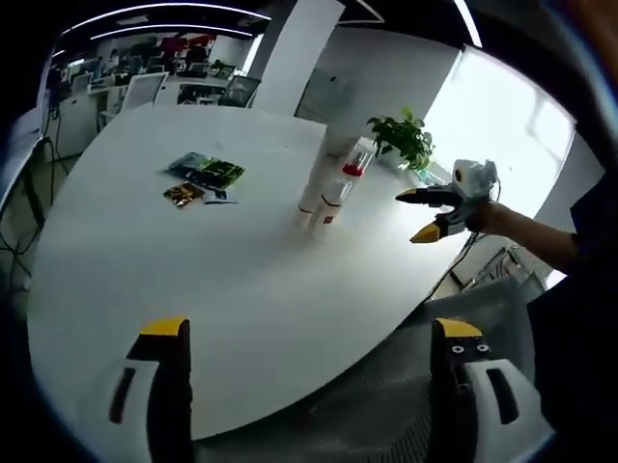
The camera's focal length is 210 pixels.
the surface at (292, 216) distance from the surface at (364, 268): 16.5 cm
farther from lens, the surface at (364, 268) or the surface at (484, 261): the surface at (484, 261)
the surface at (323, 241) camera distance: 36.5 cm
the surface at (292, 216) depth estimate: 38.4 cm
camera-to-surface at (304, 373) distance: 18.7 cm
farther from viewpoint the surface at (266, 252) vs the surface at (240, 97): the surface at (240, 97)
estimated 3D distance, the surface at (240, 97) to the surface at (266, 252): 213.5 cm
